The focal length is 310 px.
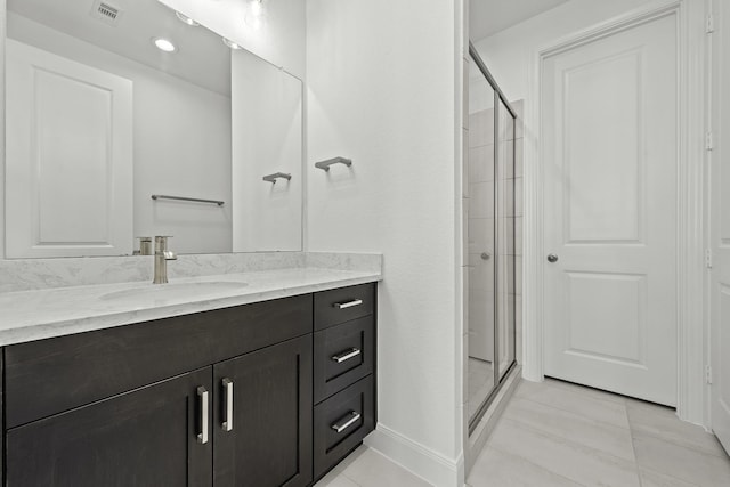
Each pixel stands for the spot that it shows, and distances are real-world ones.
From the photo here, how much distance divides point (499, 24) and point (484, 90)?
1083mm

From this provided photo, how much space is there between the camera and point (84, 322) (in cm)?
66

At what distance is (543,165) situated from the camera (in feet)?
7.52

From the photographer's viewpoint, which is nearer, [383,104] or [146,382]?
[146,382]

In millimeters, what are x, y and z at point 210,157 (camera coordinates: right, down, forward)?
(-759, -420, 1525)

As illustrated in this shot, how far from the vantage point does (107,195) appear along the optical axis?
1.22m

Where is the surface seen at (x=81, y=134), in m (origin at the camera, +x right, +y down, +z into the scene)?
(-1.04, -0.40, 1.14)

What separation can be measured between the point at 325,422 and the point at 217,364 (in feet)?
1.86

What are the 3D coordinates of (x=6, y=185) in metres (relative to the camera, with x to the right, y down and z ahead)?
(-1.17, -0.19, 1.01)

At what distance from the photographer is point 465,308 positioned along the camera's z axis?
52.4 inches

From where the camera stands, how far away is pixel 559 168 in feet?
7.38

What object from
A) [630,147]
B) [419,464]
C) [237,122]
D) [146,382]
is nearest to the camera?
[146,382]

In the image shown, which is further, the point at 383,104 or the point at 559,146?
the point at 559,146

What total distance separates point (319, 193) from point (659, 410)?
241 cm

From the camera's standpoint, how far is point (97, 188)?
119cm

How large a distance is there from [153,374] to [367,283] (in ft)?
2.87

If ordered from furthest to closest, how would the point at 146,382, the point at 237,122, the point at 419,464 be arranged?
the point at 237,122 > the point at 419,464 > the point at 146,382

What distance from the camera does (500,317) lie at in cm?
202

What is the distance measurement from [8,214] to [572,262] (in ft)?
9.55

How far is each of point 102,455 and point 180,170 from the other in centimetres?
112

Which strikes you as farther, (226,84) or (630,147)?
(630,147)

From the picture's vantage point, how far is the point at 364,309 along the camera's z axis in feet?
4.73

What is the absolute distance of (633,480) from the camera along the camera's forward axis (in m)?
1.30
